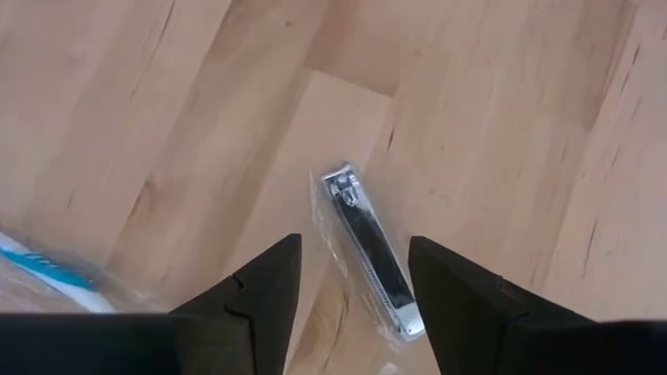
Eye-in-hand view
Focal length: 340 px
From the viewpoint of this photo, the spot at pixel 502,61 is sixteen centimetres away.
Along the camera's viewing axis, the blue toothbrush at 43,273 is thirteen centimetres out.
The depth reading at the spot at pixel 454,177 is fifteen centimetres.
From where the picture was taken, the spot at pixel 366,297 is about fourteen centimetres away.
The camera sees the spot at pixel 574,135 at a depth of fifteen centimetres.
